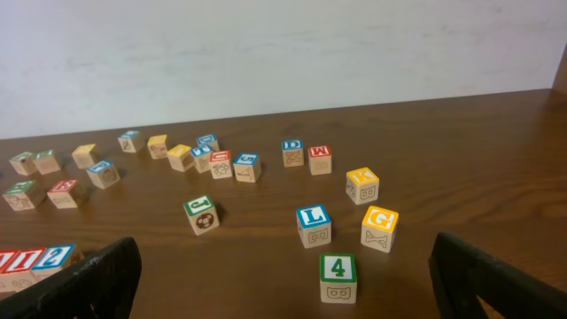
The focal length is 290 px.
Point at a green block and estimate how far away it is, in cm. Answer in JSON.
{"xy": [337, 271], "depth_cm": 24.4}
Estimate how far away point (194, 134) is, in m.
0.575
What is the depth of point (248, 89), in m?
0.599
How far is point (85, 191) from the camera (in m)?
0.420
